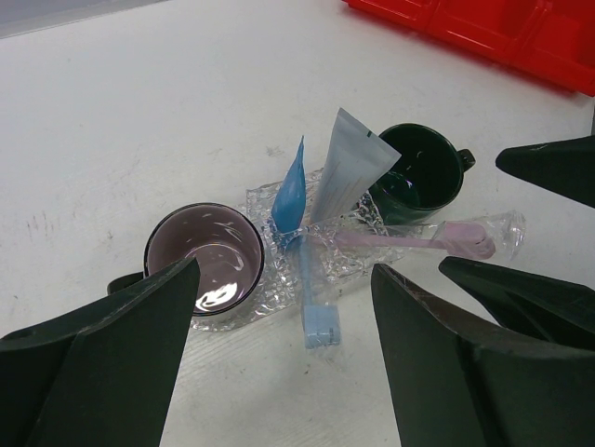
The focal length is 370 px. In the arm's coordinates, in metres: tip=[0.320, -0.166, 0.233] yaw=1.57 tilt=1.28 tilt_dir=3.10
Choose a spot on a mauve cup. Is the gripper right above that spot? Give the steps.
Mauve cup: at (207, 232)
Going straight down, the gripper lands at: (261, 330)
Error right in the picture ≈ -0.055 m
Error up in the picture ≈ 0.079 m
Picture right, in the arm's axes = (cos(yaw), sin(yaw)) = (cos(1.57), sin(1.57)) = (0.001, 1.000)
Picture up, in the arm's axes = (-sin(yaw), cos(yaw)) = (-1.000, 0.001)
Move = error right · picture right + error up · picture up = -0.055 · (0.001, 1.000) + 0.079 · (-1.000, 0.001) = (-0.079, -0.055) m
Goal = tip + move = (0.320, -0.166) + (-0.079, -0.055) = (0.241, -0.221) m
Length of the move = √((-0.079)² + (-0.055)²) = 0.096 m
Lined up (within 0.02 m)? 0.096 ≥ 0.02, so no
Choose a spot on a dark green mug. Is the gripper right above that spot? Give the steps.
Dark green mug: at (424, 181)
Going straight down, the gripper lands at: (261, 330)
Error right in the picture ≈ 0.163 m
Error up in the picture ≈ 0.153 m
Picture right, in the arm's axes = (cos(yaw), sin(yaw)) = (cos(1.57), sin(1.57)) = (0.001, 1.000)
Picture up, in the arm's axes = (-sin(yaw), cos(yaw)) = (-1.000, 0.001)
Move = error right · picture right + error up · picture up = 0.163 · (0.001, 1.000) + 0.153 · (-1.000, 0.001) = (-0.153, 0.163) m
Goal = tip + move = (0.320, -0.166) + (-0.153, 0.163) = (0.167, -0.003) m
Length of the move = √((-0.153)² + 0.163²) = 0.224 m
Lined up (within 0.02 m)? 0.224 ≥ 0.02, so no
